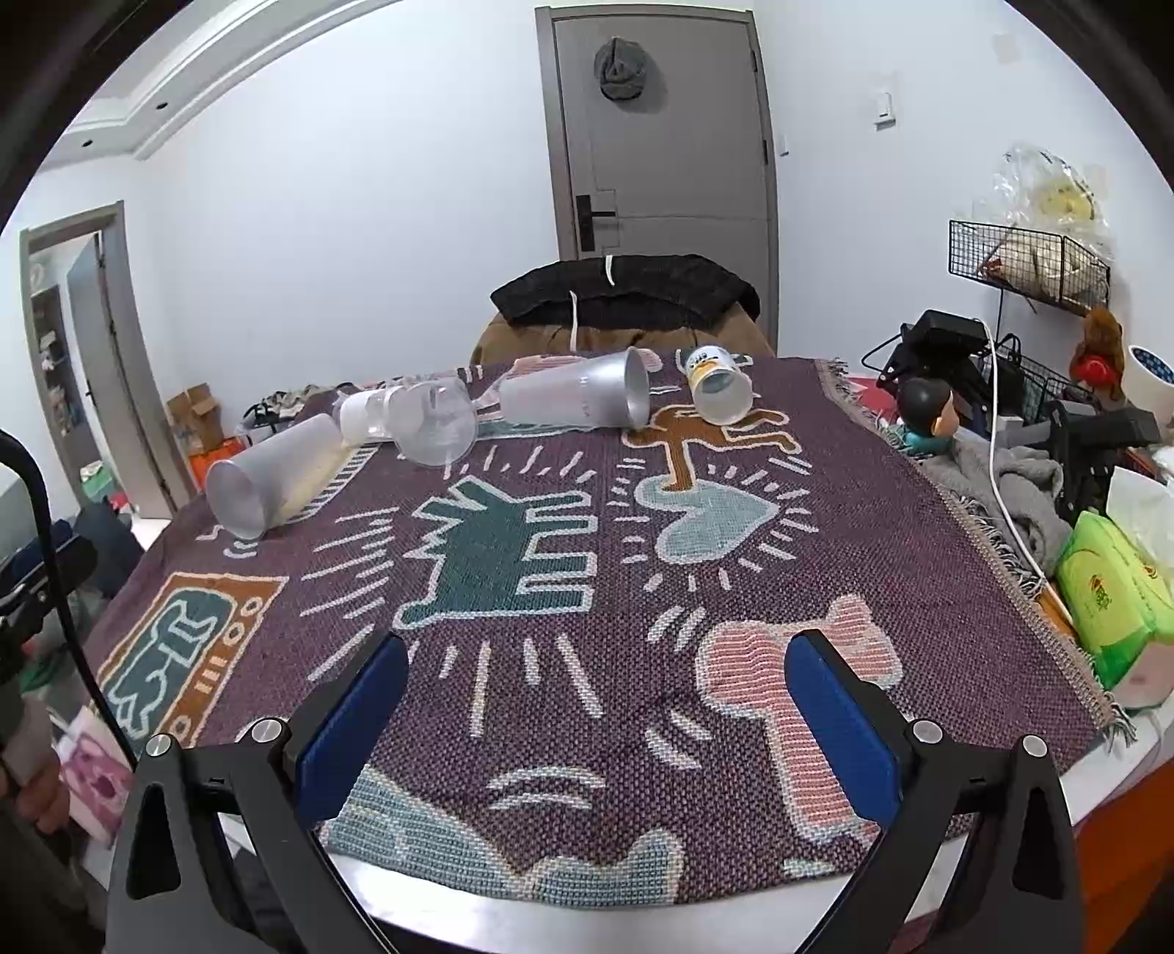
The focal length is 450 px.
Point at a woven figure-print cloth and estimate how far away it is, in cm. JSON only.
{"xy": [558, 558], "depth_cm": 30.0}
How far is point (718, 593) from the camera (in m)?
0.257
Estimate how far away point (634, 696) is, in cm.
20.6
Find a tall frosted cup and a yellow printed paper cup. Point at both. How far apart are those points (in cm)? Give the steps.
Tall frosted cup: at (577, 401), depth ≈ 43.8 cm
Yellow printed paper cup: at (720, 386), depth ≈ 43.5 cm
Gap in the image plane ≈ 14.5 cm
Depth gap = 43.8 - 43.5 = 0.3 cm
Distance = sqrt(gap in the image plane^2 + depth gap^2) = sqrt(14.5^2 + 0.3^2) = 14.5 cm
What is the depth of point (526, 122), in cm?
126.4
